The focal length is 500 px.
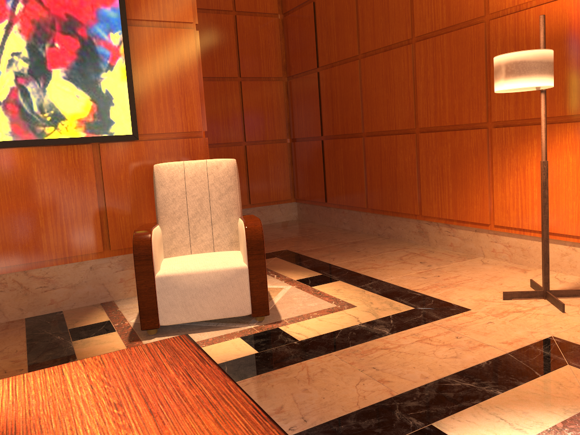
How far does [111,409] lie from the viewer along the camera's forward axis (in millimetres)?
997

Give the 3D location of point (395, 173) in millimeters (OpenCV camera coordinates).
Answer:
(1027, -232, 4880)

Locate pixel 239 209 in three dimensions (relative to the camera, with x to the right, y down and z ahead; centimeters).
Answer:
(-33, 8, 332)

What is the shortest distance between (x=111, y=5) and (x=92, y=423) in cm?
309

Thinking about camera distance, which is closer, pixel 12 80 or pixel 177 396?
pixel 177 396

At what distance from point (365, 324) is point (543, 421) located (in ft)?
3.73

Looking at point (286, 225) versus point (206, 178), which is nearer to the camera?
point (206, 178)

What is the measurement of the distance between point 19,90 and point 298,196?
3.98m

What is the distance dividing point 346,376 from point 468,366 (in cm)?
54

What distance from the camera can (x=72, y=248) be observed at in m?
3.42

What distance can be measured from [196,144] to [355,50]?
2.29m

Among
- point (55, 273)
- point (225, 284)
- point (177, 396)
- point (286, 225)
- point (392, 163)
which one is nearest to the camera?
point (177, 396)

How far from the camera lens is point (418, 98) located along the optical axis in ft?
14.7

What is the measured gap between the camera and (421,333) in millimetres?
2625

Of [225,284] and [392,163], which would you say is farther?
[392,163]

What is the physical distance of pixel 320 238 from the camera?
5394 millimetres

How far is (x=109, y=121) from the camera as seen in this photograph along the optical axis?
3.42 m

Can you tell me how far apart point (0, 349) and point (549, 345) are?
2886 mm

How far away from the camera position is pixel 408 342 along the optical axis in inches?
99.2

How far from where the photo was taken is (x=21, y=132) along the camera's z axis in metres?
3.17

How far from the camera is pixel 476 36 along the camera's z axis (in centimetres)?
388

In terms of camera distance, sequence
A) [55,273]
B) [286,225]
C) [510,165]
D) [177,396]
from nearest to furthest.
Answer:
[177,396], [55,273], [510,165], [286,225]

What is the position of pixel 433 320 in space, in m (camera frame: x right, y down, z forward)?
(0.80, 0.69, 2.79)
